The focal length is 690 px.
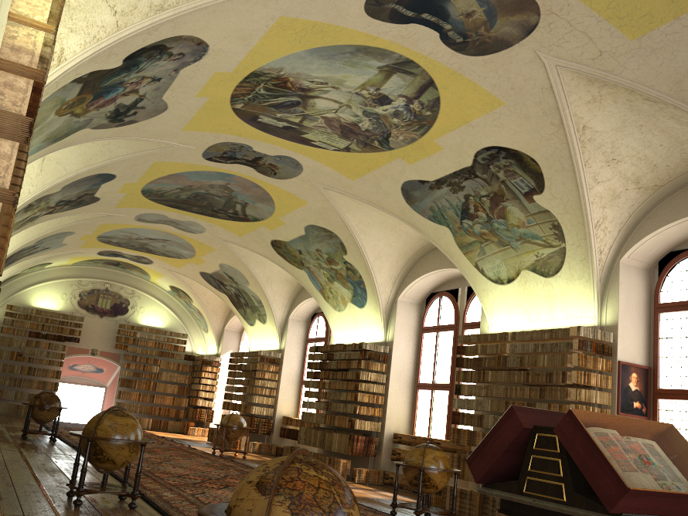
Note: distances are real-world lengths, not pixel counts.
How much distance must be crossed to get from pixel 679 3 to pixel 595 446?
622cm

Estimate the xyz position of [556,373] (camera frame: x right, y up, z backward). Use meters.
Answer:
(3.97, -2.16, -12.93)

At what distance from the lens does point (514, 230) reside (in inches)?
570

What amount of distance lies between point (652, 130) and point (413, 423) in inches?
439

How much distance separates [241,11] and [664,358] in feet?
32.4

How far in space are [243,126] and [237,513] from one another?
11.2m

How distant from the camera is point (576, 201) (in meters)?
12.8

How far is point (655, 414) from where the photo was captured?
13.0 m

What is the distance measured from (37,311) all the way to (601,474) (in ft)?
99.6

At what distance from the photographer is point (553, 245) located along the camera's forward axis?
1389cm

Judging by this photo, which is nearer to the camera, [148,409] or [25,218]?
[25,218]

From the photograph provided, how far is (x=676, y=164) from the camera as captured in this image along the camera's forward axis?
39.6 feet

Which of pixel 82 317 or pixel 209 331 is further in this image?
pixel 209 331

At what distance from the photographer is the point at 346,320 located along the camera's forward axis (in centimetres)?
2209

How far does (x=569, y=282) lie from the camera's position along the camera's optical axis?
13.9 meters

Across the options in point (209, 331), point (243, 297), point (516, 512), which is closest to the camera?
point (516, 512)

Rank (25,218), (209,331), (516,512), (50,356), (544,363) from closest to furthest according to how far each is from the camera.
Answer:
(516,512), (544,363), (25,218), (50,356), (209,331)

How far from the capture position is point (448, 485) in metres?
14.5

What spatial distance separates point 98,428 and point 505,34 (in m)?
8.35

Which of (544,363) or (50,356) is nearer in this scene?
(544,363)

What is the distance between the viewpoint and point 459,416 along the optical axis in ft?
49.7

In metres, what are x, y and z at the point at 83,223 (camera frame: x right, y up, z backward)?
(-8.81, 1.16, -22.92)

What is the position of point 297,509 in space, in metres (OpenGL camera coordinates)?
(-0.29, -1.54, -4.18)
